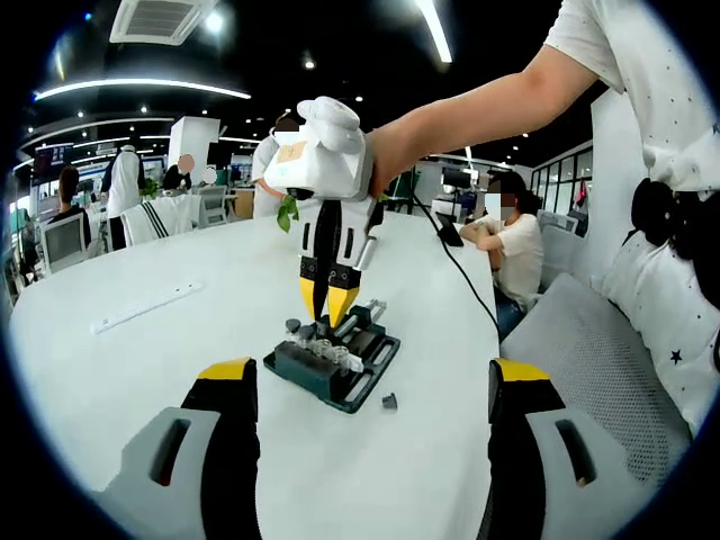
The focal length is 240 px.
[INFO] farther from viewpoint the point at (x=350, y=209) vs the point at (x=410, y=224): The point at (x=410, y=224).
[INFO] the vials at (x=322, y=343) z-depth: 10in.
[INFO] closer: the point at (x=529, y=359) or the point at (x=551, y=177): The point at (x=529, y=359).
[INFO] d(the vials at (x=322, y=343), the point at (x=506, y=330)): 39in.
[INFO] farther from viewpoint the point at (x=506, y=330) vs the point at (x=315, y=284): The point at (x=506, y=330).
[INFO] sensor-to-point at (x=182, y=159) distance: 122in.
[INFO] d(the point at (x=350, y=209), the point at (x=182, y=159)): 189in.
